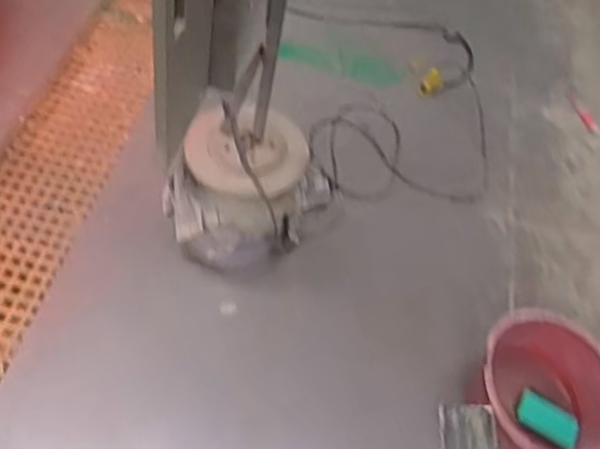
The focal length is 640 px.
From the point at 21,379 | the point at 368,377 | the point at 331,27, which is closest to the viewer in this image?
the point at 21,379

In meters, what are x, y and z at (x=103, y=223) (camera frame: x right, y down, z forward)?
(-0.513, -0.004, 1.656)

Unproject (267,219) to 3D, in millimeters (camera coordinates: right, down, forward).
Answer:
(-72, -12, 1425)

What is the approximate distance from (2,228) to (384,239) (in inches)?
39.01

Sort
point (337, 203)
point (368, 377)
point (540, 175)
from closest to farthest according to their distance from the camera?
point (368, 377) < point (337, 203) < point (540, 175)

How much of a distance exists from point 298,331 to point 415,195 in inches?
21.35

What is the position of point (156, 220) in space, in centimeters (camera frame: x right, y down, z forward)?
(-37.1, -1.2, 164.8)

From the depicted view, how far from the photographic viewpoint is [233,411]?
1.442 m

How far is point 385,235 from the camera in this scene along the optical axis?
1.728 metres

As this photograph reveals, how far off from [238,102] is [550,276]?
931 millimetres

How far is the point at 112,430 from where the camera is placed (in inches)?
53.72

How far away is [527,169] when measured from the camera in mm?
1959

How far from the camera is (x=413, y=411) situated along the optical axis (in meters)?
1.518

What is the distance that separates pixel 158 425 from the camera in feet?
4.522

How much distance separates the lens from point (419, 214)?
5.868 ft

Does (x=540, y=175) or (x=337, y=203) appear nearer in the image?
(x=337, y=203)

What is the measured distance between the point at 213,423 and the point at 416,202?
0.824 m

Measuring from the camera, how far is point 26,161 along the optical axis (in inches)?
68.39

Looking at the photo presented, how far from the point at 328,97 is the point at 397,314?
0.684 m

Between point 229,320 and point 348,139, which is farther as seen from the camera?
point 348,139

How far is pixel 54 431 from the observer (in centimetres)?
135.7

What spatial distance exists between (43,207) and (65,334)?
38.5 cm

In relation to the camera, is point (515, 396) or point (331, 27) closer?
point (515, 396)
